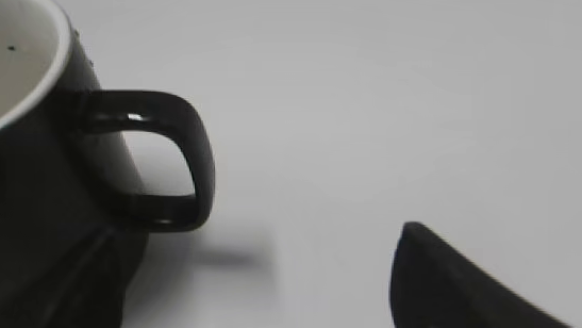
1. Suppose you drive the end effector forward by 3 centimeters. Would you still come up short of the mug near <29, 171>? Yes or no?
No.
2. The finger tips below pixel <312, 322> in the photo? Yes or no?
No.
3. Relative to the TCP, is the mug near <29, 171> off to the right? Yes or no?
No.
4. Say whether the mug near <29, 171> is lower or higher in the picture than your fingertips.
Higher.
